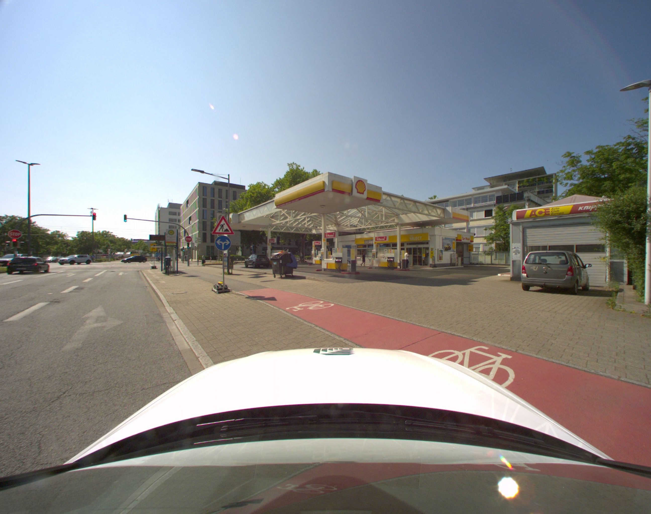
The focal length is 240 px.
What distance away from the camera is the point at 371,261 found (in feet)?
104

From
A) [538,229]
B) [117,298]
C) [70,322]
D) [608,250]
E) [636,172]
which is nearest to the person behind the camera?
[70,322]

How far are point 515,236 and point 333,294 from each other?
38.8 feet

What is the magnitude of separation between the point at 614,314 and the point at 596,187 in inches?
1360

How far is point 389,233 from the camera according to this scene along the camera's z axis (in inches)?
1188

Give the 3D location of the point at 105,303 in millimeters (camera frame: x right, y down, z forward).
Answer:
(-7498, 1571, 8121)

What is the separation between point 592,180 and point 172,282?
44.2 meters

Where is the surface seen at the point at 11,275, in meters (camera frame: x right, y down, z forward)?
(-24.73, 1.57, 18.90)

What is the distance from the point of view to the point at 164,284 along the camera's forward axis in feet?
43.0

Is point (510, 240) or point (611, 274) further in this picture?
point (510, 240)

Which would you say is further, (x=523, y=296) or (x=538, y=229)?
(x=538, y=229)

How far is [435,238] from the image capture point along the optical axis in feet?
84.6

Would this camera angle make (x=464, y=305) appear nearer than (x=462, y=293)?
Yes

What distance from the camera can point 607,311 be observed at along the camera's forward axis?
18.9 ft

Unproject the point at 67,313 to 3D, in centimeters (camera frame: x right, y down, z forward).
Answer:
(-713, 154, 662)

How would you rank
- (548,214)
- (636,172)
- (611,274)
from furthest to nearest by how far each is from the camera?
(636,172) → (548,214) → (611,274)

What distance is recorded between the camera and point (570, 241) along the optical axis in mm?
12098

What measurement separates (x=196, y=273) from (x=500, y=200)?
41315 mm

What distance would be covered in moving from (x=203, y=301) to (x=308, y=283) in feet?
15.4

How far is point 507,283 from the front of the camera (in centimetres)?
1247

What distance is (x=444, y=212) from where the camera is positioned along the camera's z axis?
23.9 metres

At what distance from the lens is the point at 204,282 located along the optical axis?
13.4m

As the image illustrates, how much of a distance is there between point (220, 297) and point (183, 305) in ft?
4.82
